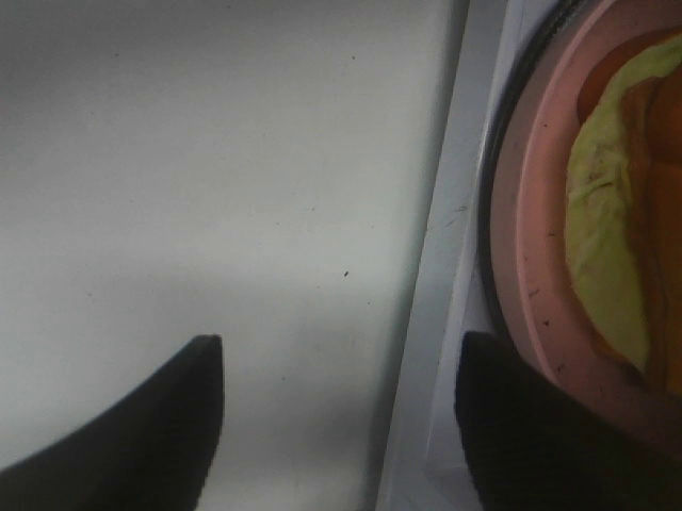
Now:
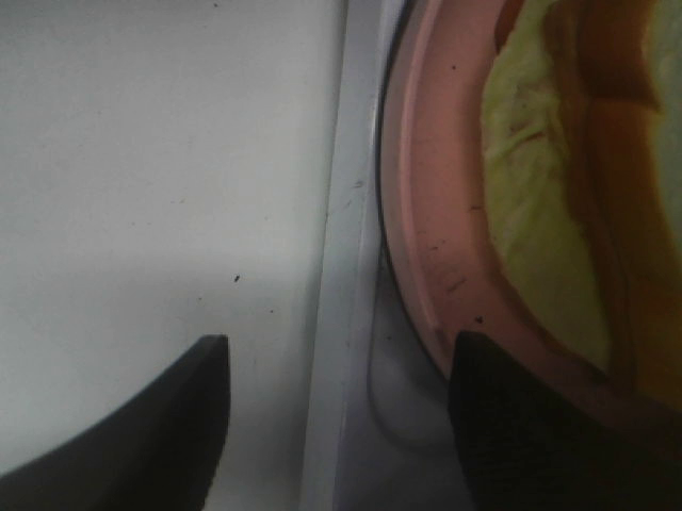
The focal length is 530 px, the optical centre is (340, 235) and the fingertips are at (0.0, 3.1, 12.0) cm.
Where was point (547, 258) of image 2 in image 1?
[608, 278]
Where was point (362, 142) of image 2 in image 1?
[470, 174]
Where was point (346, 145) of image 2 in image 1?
[451, 175]
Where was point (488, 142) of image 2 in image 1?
[572, 185]
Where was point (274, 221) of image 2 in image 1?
[378, 230]
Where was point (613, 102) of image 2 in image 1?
[675, 164]
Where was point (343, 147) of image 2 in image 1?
[448, 176]
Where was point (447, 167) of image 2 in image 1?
[535, 201]
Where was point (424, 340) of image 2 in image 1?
[512, 334]
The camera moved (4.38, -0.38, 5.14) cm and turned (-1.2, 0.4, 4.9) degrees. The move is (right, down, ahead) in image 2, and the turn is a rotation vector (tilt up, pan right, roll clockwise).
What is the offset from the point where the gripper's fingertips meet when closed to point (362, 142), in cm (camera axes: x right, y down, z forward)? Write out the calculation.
In image 1: (470, 174)
Lens distortion: small
With the camera's turn undone = (470, 174) rotated by (1.2, -0.4, -4.9) degrees = (460, 152)
Disparity in x = 460 - 362 = 98 px
Pixels from centre = 460 - 340 = 120 px
Depth = (focal length · move right - pixels from centre · move ahead) / disparity = (530 · 4.38 - 120 · 5.14) / 98 = (2321.4 - 616.8) / 98 = 1704.6 / 98 = 17.4 cm
Right of the camera = (x - centre x) · depth / focal length = (362 - 340) · 17.4 / 530 = 0.7 cm
Down from the camera = (y - centre y) · depth / focal length = (142 - 235) · 17.4 / 530 = -3.1 cm
From the fingertips = (right, down, depth) - fingertips = (0.7, -3.1, 17.4) - (0.0, 3.1, 12.0) = (0.7, -6.2, 5.4) cm
Between the fingers? no
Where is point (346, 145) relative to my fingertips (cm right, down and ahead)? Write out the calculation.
In image 1: (451, 175)
Lens distortion: small
With the camera's turn undone = (451, 175) rotated by (1.2, -0.4, -4.9) degrees = (441, 155)
Disparity in x = 441 - 346 = 95 px
Pixels from centre = 441 - 340 = 101 px
Depth = (focal length · move right - pixels from centre · move ahead) / disparity = (530 · 4.38 - 101 · 5.14) / 95 = (2321.4 - 519.14) / 95 = 1802.26 / 95 = 19.0 cm
Right of the camera = (x - centre x) · depth / focal length = (346 - 340) · 19.0 / 530 = 0.2 cm
Down from the camera = (y - centre y) · depth / focal length = (145 - 235) · 19.0 / 530 = -3.2 cm
From the fingertips = (right, down, depth) - fingertips = (0.2, -3.2, 19.0) - (0.0, 3.1, 12.0) = (0.2, -6.3, 7.0) cm
Between the fingers? no
